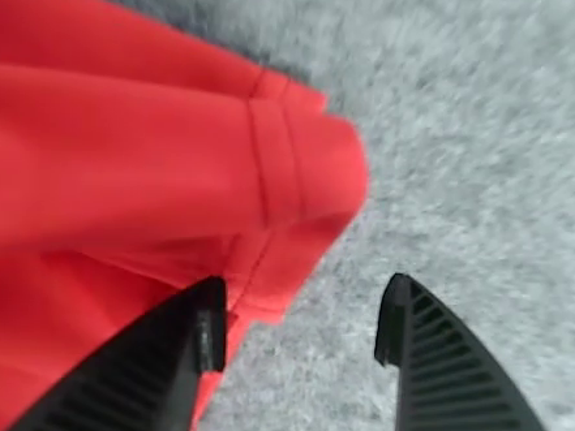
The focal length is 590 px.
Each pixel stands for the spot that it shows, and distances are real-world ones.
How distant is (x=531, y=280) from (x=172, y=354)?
10.4 centimetres

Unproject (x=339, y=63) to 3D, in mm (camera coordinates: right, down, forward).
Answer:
(14, -41, 157)

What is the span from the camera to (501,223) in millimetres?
161

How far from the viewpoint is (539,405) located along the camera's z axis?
6.57 inches

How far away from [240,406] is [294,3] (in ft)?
0.365

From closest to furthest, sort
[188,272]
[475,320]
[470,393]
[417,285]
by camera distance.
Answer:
[470,393]
[417,285]
[188,272]
[475,320]

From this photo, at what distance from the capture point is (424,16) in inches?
6.10

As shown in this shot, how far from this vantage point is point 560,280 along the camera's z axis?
163 mm

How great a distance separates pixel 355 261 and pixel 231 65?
0.062 meters

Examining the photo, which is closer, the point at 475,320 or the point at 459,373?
the point at 459,373

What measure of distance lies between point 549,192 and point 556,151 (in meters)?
0.011

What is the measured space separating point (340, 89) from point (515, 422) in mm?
97

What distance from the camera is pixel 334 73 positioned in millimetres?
157

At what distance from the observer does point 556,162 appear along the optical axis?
0.159m

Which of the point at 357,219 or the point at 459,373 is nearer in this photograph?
the point at 459,373

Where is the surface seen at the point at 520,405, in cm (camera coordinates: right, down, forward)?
(3.4, 2.8, 8.9)

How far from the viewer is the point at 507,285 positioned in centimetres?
16.3

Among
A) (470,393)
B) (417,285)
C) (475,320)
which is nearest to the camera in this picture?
(470,393)

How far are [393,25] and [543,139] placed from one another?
5.1 centimetres

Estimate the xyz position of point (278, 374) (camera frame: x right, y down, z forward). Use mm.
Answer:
(-3, 44, 166)

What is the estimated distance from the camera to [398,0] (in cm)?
15.5

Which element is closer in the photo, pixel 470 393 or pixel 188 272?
pixel 470 393

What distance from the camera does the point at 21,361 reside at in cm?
14.3
